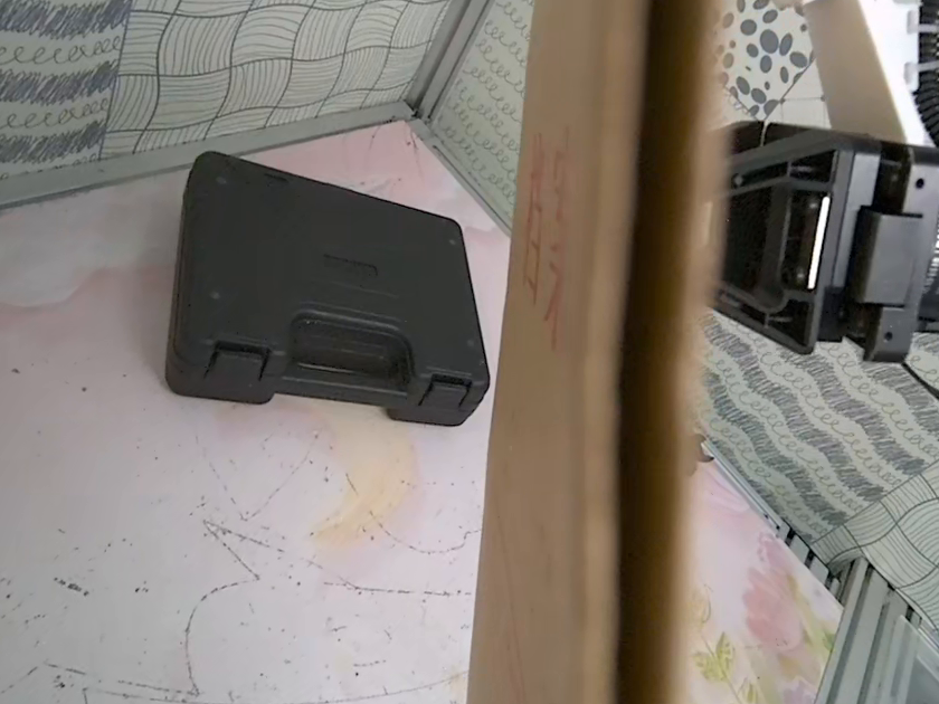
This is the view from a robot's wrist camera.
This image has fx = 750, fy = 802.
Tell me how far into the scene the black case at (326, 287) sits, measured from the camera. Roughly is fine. 0.57 meters.
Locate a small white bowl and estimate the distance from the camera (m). There isn't a small white bowl in this view.
